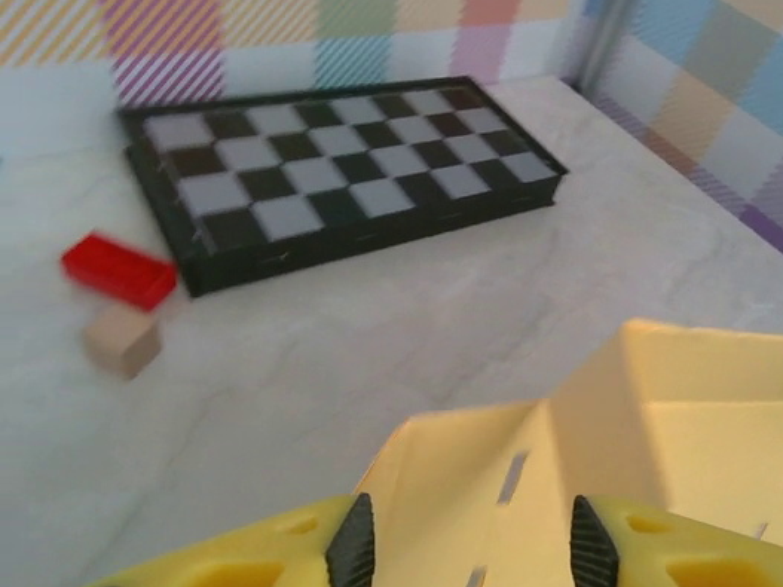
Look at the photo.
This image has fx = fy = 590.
Operator: Actual length of the red block located at 134,277, please. Use centimeters. Answer in a sentence.
Robot: Measured along its longest side, the red block located at 134,277 is about 6.8 cm.
Operator: How wide does the hand have to open to take the small tan block located at 121,341 in centimeters? Answer in a sentence.
Robot: The breadth of the small tan block located at 121,341 is about 4.0 cm.
Operator: Would you mind estimating how wide the red block located at 134,277 is in centimeters? Answer in a sentence.
Robot: The breadth of the red block located at 134,277 is about 3.5 cm.
Operator: What depth does the camera see the red block located at 134,277 at in centimeters? Answer in a sentence.
Robot: The red block located at 134,277 has a depth from the camera of 38.5 cm.
